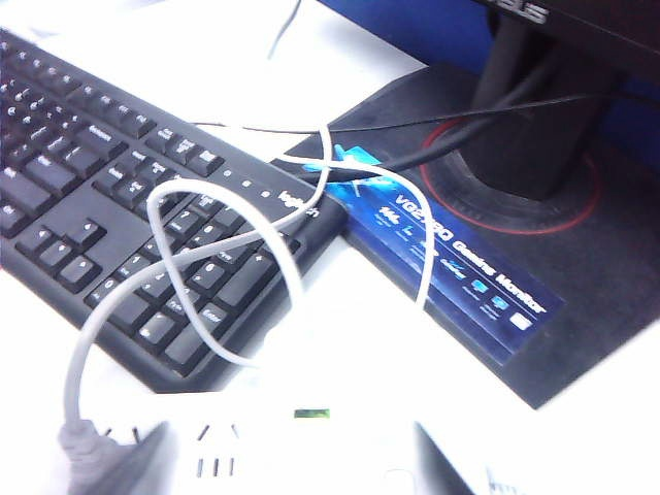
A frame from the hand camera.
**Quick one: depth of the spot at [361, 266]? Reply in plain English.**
Maybe 28.4 cm.

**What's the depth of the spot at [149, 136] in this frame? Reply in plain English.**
Estimated at 31.7 cm.

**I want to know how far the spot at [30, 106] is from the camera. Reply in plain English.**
Looks like 33.5 cm.

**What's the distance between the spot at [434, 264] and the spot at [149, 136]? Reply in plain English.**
Roughly 20.6 cm in a straight line.

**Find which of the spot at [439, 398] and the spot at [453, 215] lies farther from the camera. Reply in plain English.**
I'd go with the spot at [453, 215].

